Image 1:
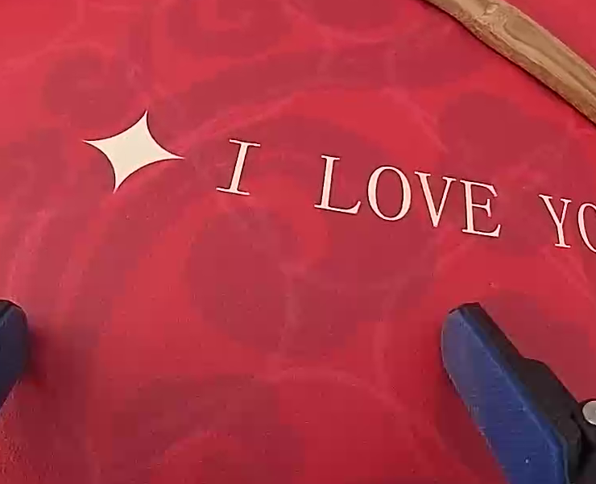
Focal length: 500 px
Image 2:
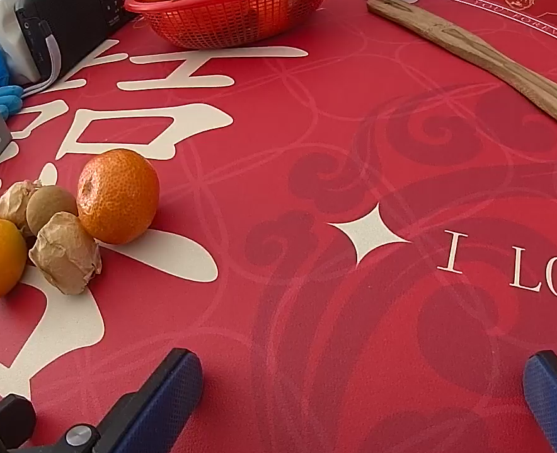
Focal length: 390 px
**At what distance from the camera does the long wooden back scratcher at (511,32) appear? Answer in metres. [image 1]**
0.170 m

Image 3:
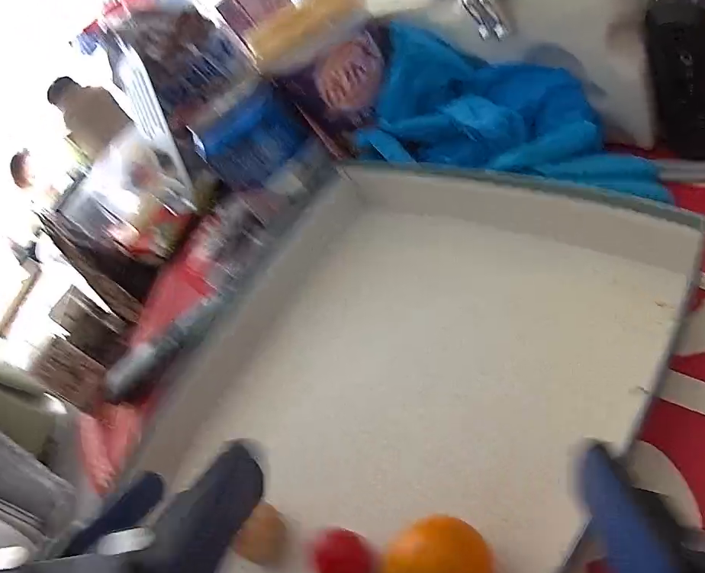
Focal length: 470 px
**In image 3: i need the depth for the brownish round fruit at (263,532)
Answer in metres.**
0.176 m

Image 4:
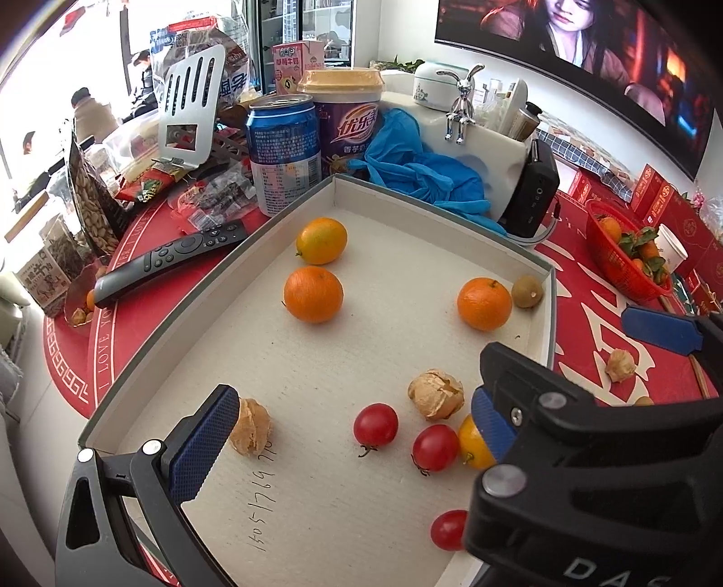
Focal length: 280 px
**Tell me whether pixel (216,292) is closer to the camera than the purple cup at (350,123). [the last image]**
Yes

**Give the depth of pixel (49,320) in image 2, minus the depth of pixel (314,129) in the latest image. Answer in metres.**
-0.048 m

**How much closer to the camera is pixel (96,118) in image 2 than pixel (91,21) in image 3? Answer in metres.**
0.111 m

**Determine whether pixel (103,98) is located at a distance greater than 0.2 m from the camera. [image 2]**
Yes

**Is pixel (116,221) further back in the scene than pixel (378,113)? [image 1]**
No

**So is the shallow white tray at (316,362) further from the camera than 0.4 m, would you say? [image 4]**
No

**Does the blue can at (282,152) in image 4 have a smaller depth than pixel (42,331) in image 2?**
No

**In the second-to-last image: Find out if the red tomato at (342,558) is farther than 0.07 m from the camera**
Yes

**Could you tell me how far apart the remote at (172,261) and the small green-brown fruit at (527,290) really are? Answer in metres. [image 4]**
0.280 m

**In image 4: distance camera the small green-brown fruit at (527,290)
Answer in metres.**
0.178 m

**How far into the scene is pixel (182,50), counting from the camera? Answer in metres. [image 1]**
0.157 m

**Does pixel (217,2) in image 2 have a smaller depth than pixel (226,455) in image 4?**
No

